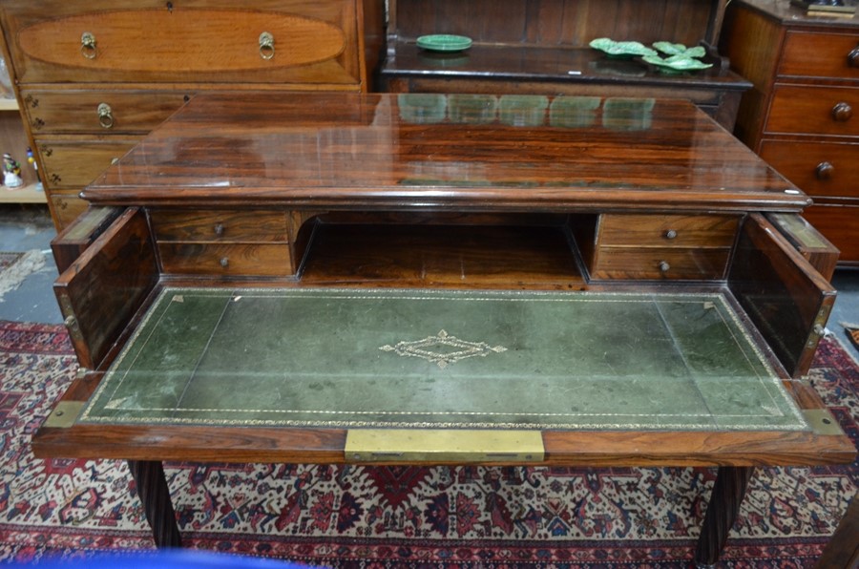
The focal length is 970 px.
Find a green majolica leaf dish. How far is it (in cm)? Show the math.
Pixel: (677, 62)
Endpoints: (641, 59), (712, 66)
Apparent span = √((712 − 641)² + (66 − 59)²) = 71 px
Actual span ≈ 18.4 cm
Distance = focal length × actual span / apparent span = 970 × 18.4 / 71 = 251.4 cm
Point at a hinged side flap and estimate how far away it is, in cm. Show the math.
Pixel: (780, 294)
Endpoints: (747, 218), (810, 363)
Apparent span = √((810 − 747)² + (363 − 218)²) = 158 px
Actual span ≈ 24.6 cm
Distance = focal length × actual span / apparent span = 970 × 24.6 / 158 = 151.0 cm
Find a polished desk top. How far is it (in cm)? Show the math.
Pixel: (444, 156)
Endpoints: (112, 167), (805, 196)
Apparent span = √((805 − 112)² + (196 − 167)²) = 694 px
Actual span ≈ 121.2 cm
Distance = focal length × actual span / apparent span = 970 × 121.2 / 694 = 169.4 cm
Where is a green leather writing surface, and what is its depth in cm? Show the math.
Pixel: (446, 363)
Endpoints: (119, 357), (778, 380)
Apparent span = √((778 − 119)² + (380 − 357)²) = 659 px
Actual span ≈ 102.1 cm
Distance = focal length × actual span / apparent span = 970 × 102.1 / 659 = 150.3 cm
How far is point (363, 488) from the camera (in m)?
1.917
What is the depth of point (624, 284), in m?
1.674
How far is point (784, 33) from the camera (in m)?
2.364
